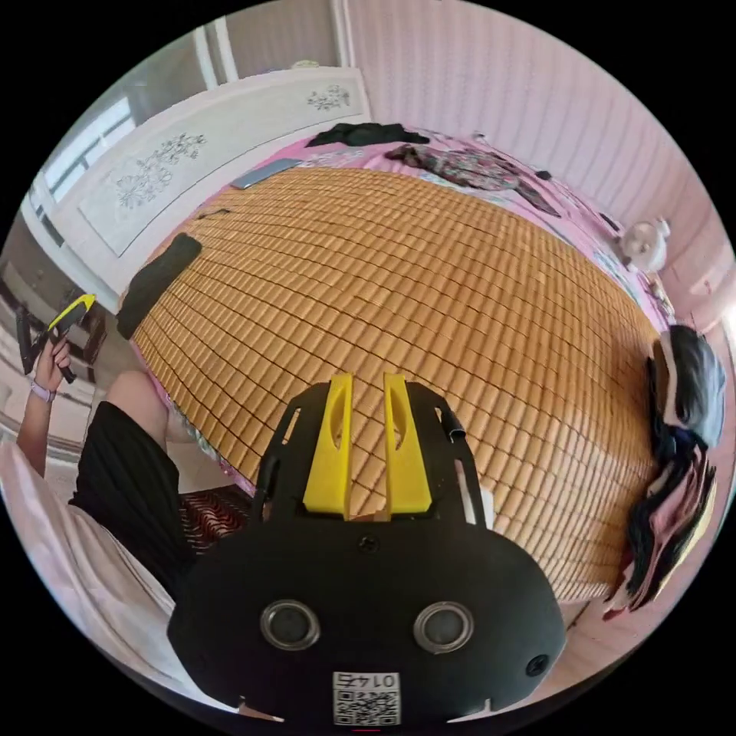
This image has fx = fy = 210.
1. What distance is there between the surface at [338, 287] and the surface at [240, 303]? In mm, please. Answer in JSON.
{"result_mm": 191}
2. farther from camera: the surface at [389, 207] than the surface at [376, 312]? Answer in JSON.
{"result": true}
3. How far is the surface at [338, 287] from me, looking through this camera? In mm, please. Answer in JSON.
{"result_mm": 348}
